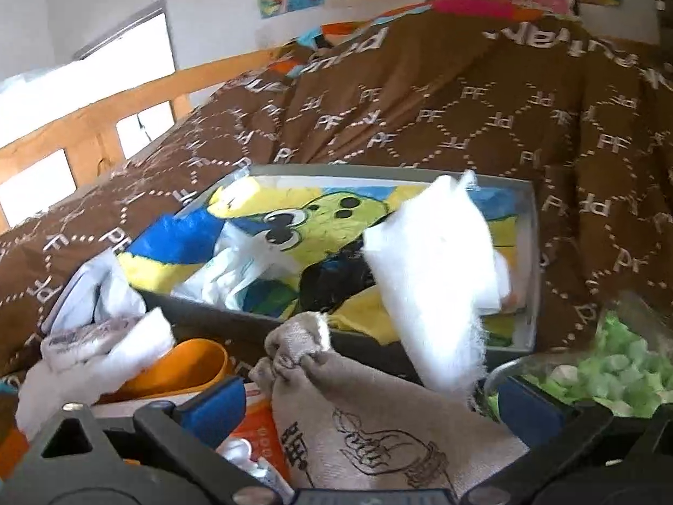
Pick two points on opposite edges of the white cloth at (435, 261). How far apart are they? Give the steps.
Actual size ≈ 9.7 cm
Opposite edges: (412, 198), (478, 379)
Size in the image = √((478 - 412)² + (379 - 198)²) = 193 px
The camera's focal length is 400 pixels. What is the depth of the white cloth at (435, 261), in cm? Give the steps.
Distance = focal length · actual size / size in the image = 400 · 9.7 / 193 = 20.1 cm
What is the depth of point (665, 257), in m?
0.257
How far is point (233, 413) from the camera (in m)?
0.111
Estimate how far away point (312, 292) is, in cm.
27.9
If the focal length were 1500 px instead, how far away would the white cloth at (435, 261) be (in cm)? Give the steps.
Distance = focal length · actual size / size in the image = 1500 · 9.7 / 193 = 75.4 cm
